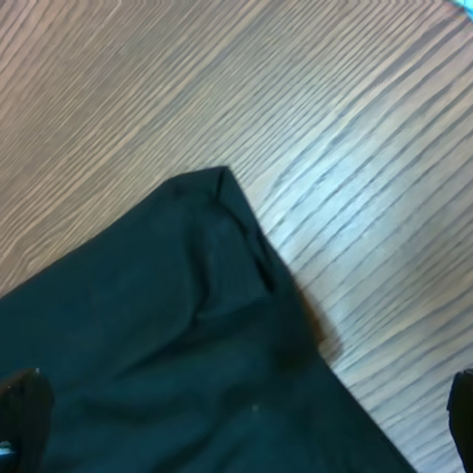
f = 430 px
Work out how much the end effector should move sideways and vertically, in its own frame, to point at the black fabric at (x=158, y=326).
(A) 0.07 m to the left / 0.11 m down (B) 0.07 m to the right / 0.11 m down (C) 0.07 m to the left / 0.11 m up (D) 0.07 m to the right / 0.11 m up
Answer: A
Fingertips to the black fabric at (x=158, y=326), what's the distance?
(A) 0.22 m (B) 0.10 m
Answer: A
